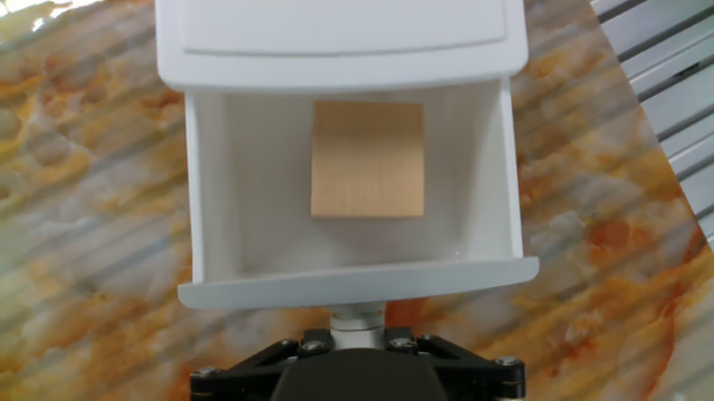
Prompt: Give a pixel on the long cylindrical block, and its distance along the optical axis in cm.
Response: I can't tell, because I don't see any long cylindrical block.

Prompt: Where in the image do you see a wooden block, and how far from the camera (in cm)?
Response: (366, 158), 26.7cm

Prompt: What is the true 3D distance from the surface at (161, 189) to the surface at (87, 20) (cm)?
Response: Just about 15.2cm.

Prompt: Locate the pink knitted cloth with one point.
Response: This photo doesn't show any pink knitted cloth.

